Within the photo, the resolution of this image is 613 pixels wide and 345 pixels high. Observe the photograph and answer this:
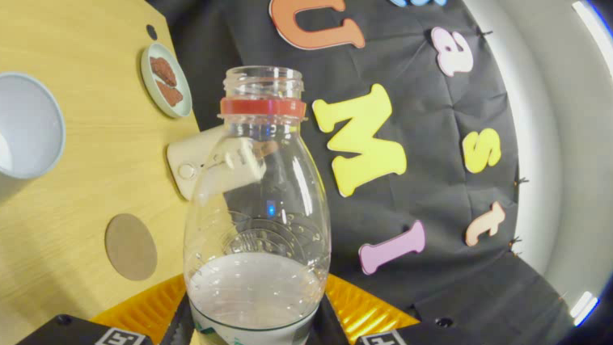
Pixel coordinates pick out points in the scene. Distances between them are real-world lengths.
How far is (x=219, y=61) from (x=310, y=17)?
0.366 m

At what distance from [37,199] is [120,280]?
0.462 ft

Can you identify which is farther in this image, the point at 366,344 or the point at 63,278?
the point at 63,278

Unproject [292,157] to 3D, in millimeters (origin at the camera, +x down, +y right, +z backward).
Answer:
(-6, -5, -96)

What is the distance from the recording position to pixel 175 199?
0.426m

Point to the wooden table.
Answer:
(53, 16)

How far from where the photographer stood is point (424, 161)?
94.5cm

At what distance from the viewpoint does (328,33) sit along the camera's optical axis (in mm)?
794

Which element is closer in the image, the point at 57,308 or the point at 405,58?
the point at 57,308

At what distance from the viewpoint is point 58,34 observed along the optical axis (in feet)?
0.667

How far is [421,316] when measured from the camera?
95.0 centimetres

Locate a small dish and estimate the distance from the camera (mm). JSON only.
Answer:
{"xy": [167, 79], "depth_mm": 550}

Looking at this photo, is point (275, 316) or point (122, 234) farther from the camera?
point (122, 234)

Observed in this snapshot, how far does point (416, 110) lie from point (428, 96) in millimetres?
95

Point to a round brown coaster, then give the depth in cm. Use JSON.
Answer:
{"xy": [131, 246], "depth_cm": 26.5}

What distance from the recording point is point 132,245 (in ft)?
0.882

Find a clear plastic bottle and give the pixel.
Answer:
(255, 226)

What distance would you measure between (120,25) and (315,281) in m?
0.691

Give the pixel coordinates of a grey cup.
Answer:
[13,129]

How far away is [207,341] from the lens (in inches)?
3.69

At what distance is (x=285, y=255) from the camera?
0.091 metres

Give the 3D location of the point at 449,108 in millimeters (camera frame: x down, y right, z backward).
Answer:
(-289, 596, -944)
